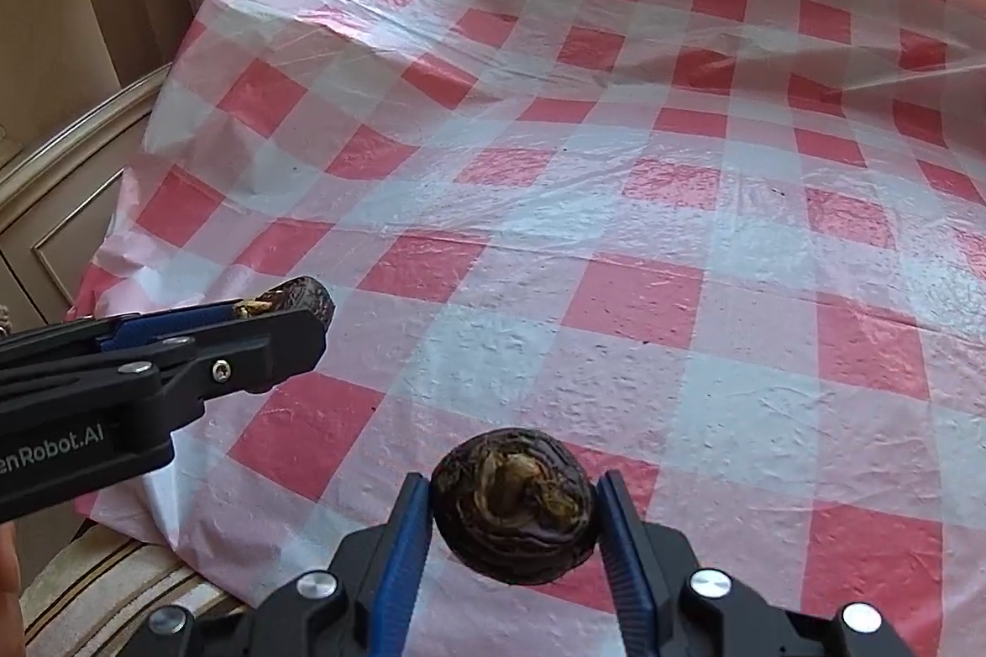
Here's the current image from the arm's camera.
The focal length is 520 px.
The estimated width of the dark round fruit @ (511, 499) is 0.035 m.
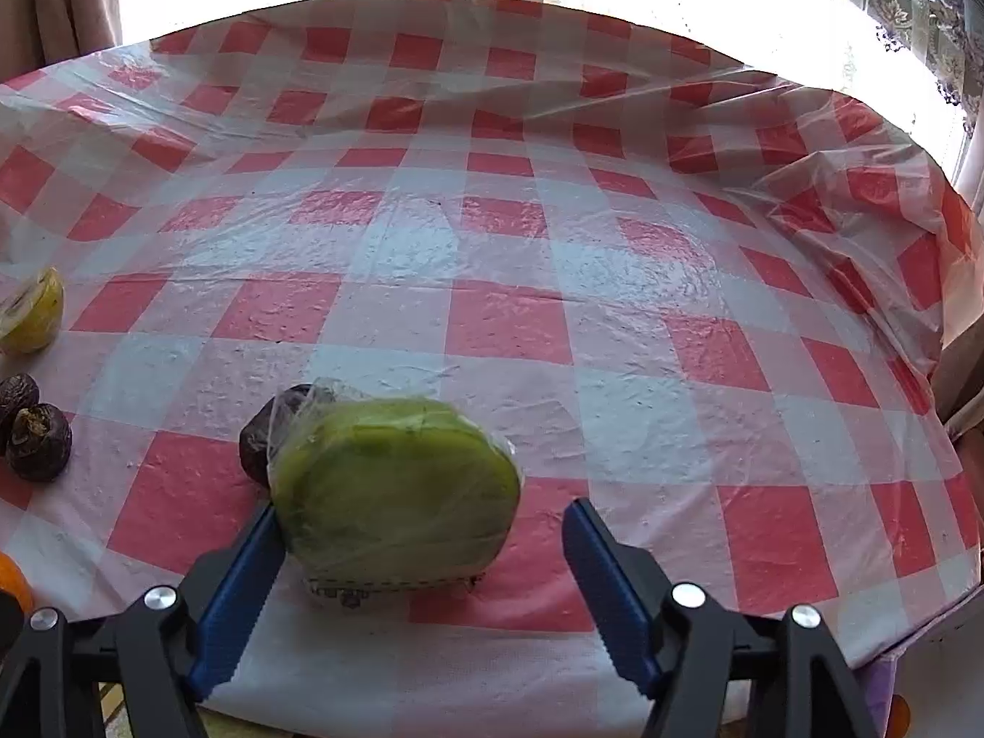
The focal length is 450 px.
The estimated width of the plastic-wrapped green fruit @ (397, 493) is 0.059 m.
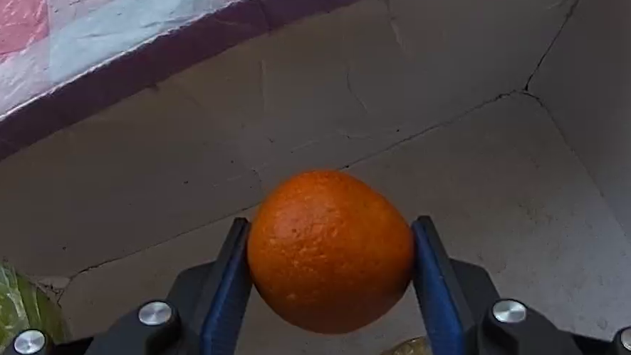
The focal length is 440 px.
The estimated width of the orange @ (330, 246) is 0.041 m.
